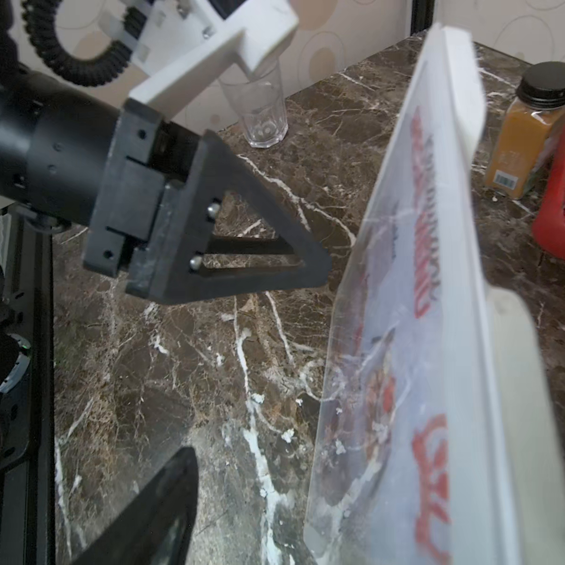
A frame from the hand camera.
Q: How far must you still advance to be level with the small bottle? Tell me briefly.
A: Estimated 0.235 metres.
Q: Sideways and up-down adjustment to point the claw at the small bottle? Tell me briefly.
A: 0.194 metres to the right and 0.083 metres up should do it.
